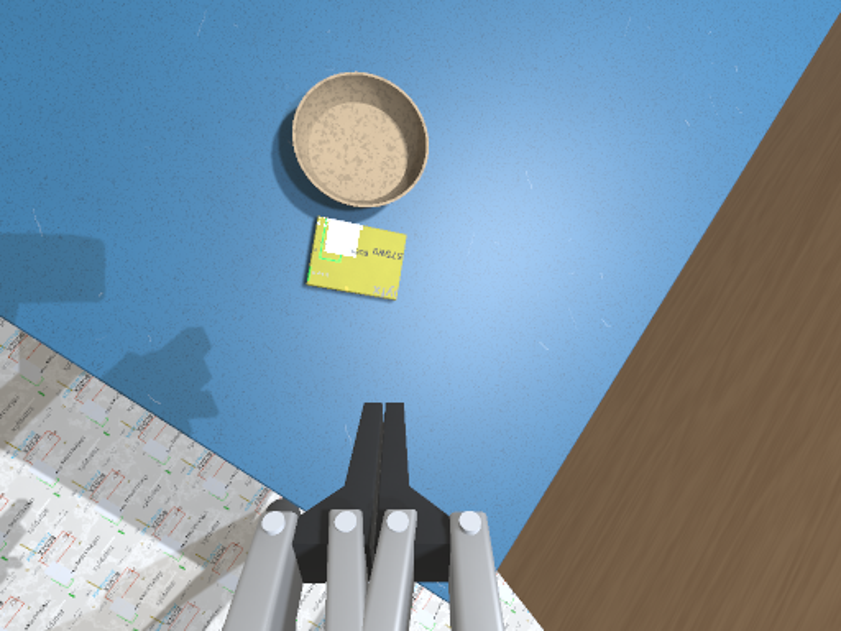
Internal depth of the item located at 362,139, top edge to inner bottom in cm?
2.5 cm.

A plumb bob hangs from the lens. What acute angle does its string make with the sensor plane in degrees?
76 deg.

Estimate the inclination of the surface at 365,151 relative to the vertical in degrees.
90 deg.

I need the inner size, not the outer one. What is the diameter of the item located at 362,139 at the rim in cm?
10.2 cm.

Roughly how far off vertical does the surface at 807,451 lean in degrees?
0 deg.

